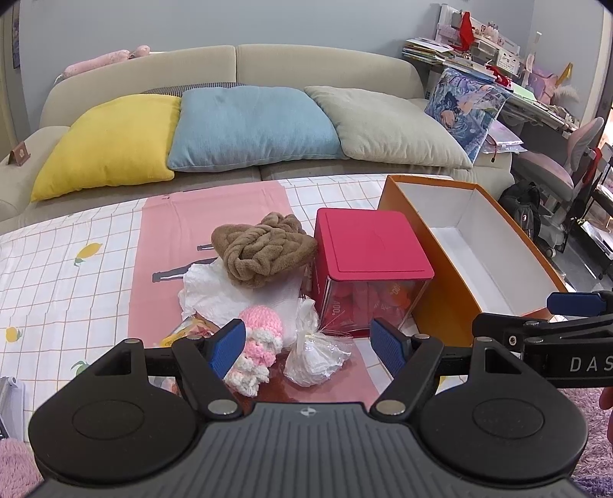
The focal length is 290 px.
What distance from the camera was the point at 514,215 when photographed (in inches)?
32.22

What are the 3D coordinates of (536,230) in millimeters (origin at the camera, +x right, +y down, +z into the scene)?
(932, -106, 887)

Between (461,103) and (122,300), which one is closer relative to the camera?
(122,300)

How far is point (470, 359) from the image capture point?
8.2 centimetres

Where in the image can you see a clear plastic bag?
(312, 354)

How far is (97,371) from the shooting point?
64 mm

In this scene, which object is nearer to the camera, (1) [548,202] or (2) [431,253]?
(2) [431,253]

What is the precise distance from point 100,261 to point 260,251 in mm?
308

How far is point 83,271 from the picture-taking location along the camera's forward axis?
376 mm

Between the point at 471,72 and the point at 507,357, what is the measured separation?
4.485 feet

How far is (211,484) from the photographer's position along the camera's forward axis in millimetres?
36

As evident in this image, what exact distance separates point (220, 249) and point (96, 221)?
34.4 centimetres

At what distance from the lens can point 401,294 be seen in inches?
12.18

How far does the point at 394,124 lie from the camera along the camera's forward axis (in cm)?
69.0

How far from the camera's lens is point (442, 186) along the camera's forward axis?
472mm

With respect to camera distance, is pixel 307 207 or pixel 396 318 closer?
pixel 396 318

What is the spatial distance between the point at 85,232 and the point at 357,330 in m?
0.528

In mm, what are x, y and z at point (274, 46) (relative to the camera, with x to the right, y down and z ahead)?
(-151, -947, 1033)
